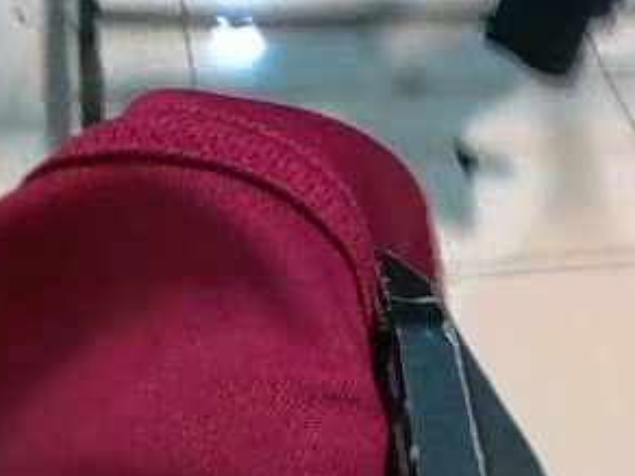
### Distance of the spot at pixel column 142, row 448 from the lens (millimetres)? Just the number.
72

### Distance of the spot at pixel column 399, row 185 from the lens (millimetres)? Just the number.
131

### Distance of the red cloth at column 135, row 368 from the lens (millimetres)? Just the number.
79

